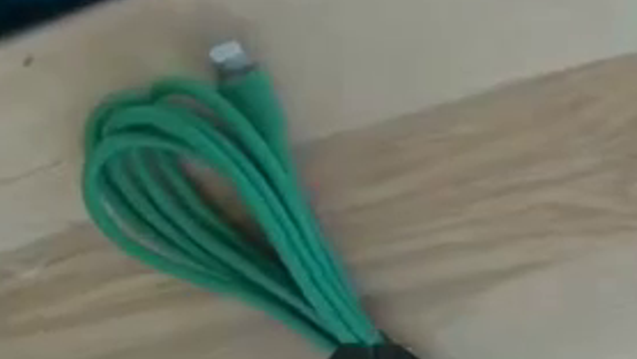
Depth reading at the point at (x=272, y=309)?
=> 161 millimetres
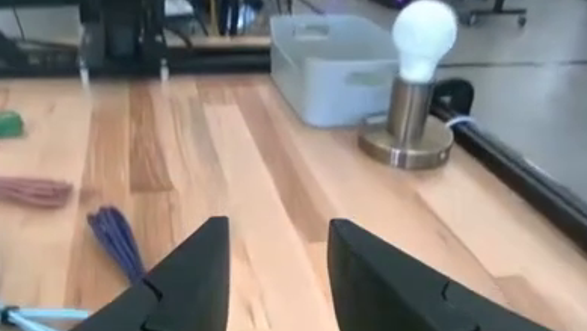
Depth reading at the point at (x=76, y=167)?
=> 447 millimetres
